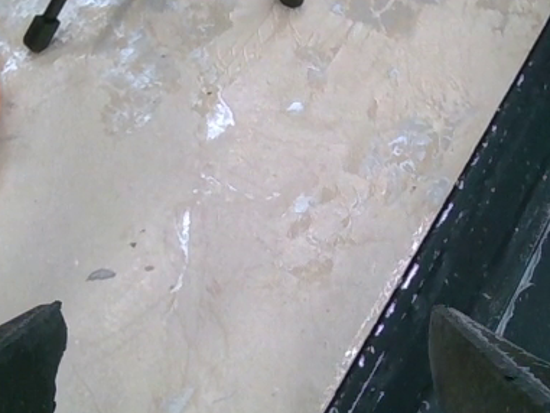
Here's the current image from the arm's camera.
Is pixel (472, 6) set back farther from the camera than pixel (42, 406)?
Yes
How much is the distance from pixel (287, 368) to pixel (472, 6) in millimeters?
About 273 mm
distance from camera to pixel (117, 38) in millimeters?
About 367 mm
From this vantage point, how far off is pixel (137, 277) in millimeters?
About 335 mm
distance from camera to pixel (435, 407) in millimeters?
About 346 mm
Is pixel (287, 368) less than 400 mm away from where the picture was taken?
Yes
